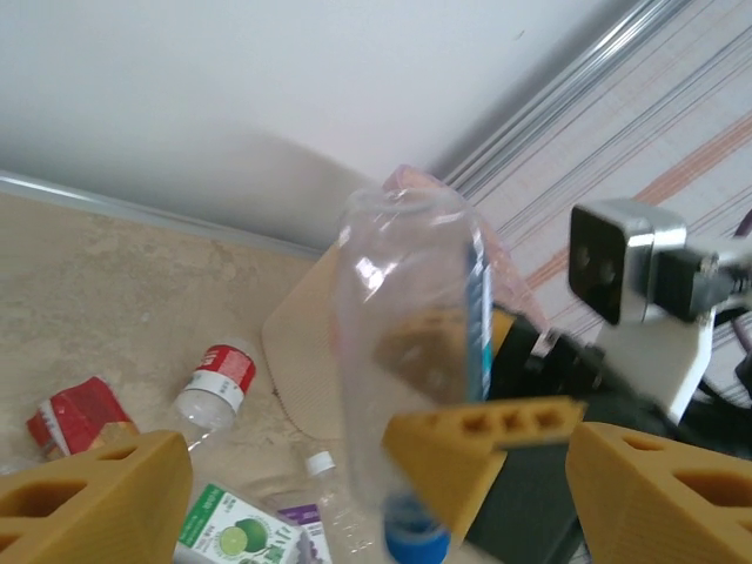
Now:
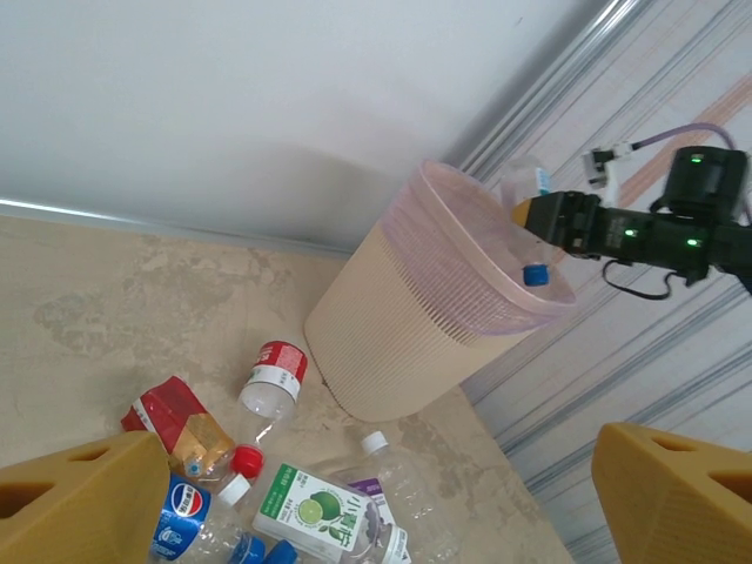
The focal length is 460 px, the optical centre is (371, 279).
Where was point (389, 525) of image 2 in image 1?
[320, 560]
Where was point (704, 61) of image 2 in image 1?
[703, 97]
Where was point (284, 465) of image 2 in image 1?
[211, 486]
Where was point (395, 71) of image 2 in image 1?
[386, 70]
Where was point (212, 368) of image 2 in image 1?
[149, 368]
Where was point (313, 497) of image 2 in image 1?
[238, 524]
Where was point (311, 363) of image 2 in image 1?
[263, 371]
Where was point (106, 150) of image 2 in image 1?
[61, 119]
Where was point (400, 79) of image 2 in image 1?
[391, 79]
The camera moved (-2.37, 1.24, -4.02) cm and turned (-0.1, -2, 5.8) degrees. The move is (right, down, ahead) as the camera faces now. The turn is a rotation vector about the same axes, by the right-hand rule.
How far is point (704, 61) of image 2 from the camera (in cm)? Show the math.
Match in image 1: (703, 97)
Lens distortion: small
Corrected for the turn = (703, 97) rotated by (0.1, 2, -5.8) degrees = (707, 57)
Disparity in y = 57 - 61 = -4 px, too small to triangulate
Estimated depth ≈ 71.8 cm
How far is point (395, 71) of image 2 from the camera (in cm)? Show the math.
Match in image 1: (386, 70)
Lens distortion: small
Corrected for the turn = (386, 70) rotated by (0.1, 2, -5.8) degrees = (381, 68)
Disparity in x = 381 - 395 = -14 px
Pixels from centre = 381 - 371 = 10 px
Depth = (focal length × move right - pixels from centre × move ahead) / disparity = (460 × (-2.37) - 10 × (-4.02)) / (-14) = (-1090.2 - (-40.2)) / (-14) = -1050 / (-14) = 75.0 cm
